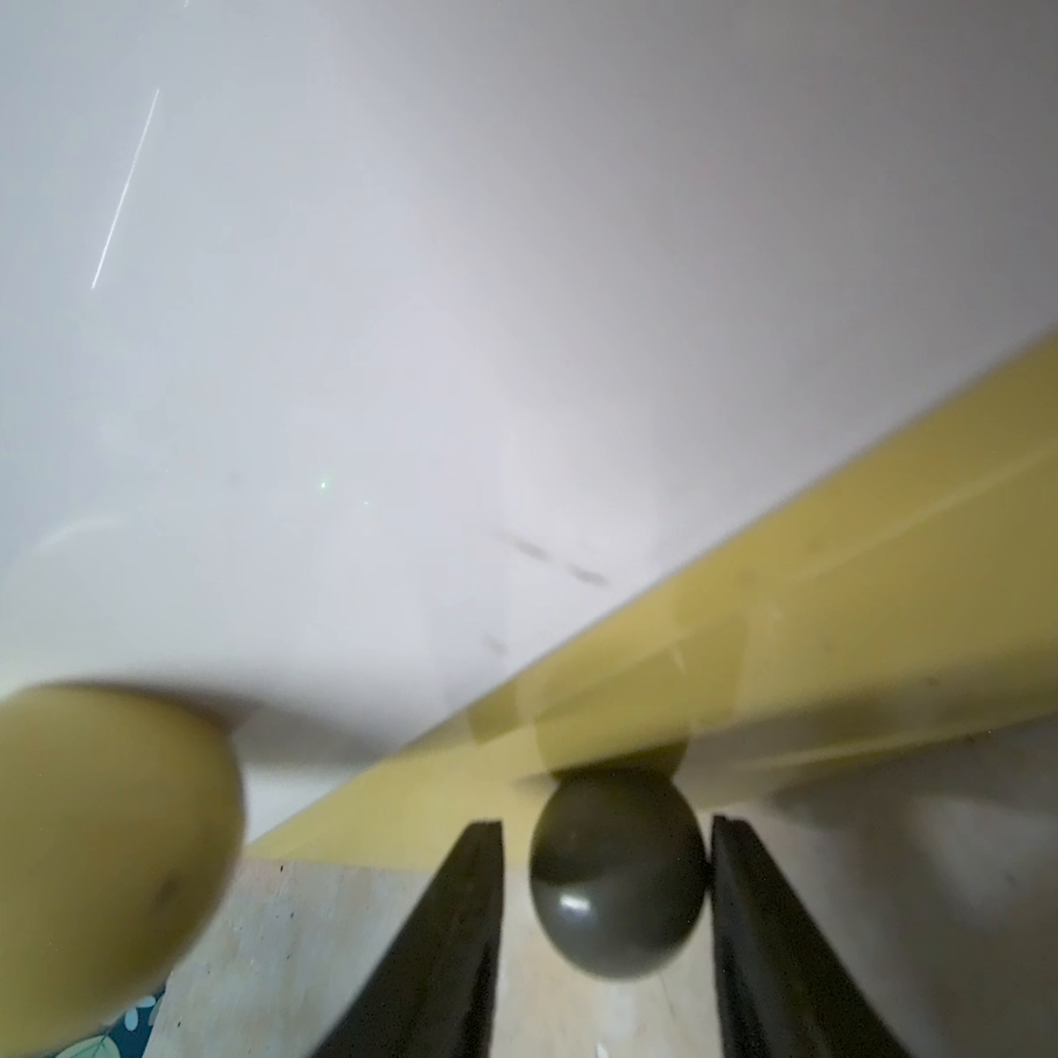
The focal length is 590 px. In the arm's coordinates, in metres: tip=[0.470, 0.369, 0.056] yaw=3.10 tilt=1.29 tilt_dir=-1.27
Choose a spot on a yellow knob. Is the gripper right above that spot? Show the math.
Yellow knob: pixel (28, 875)
Where the gripper would land: (591, 852)
Offset right in the image ≈ 0.009 m (measured in the arm's xy plane; from this camera angle, the point appears left of the landing spot)
Offset up in the image ≈ -0.012 m
Image right, in the arm's axes = (cos(yaw), sin(yaw)) = (cos(3.10), sin(3.10)) = (-0.999, 0.042)
Image up, in the arm's axes = (-sin(yaw), cos(yaw)) = (-0.042, -0.999)
Move = offset right × image right + offset up × image up = 0.009 × (-0.999, 0.042) + (-0.012) × (-0.042, -0.999) = (-0.008, 0.012) m
Target = tip + move = (0.470, 0.369) + (-0.008, 0.012) = (0.462, 0.381) m
Distance to move = √((-0.008)² + 0.012²) = 0.014 m
Lined up (within 0.02 m)? 0.014 < 0.02, so yes
